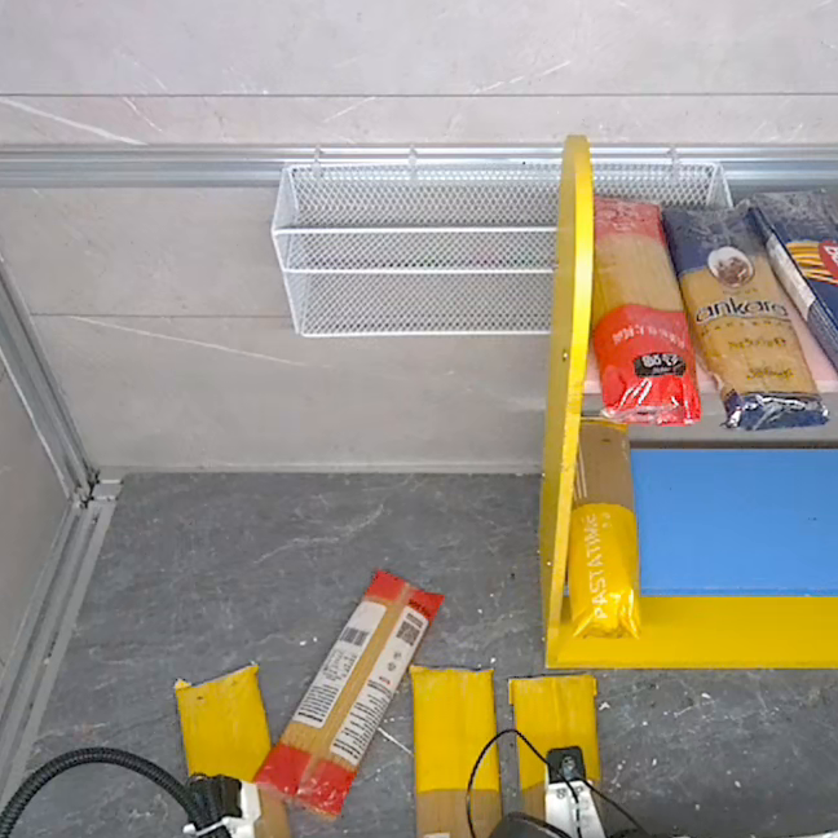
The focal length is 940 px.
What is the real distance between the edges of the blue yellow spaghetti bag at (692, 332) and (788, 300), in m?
0.08
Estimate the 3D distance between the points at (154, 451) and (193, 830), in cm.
71.9
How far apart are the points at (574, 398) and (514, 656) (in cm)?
38.6
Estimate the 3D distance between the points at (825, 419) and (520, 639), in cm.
47.7
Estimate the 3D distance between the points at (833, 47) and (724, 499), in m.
0.43
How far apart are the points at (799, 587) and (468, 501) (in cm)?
44.2
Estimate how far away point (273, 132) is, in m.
0.92
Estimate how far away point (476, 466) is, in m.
1.24
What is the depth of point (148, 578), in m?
1.12
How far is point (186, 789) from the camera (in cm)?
64.1
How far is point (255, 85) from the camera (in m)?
0.89
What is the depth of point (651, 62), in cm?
87.0
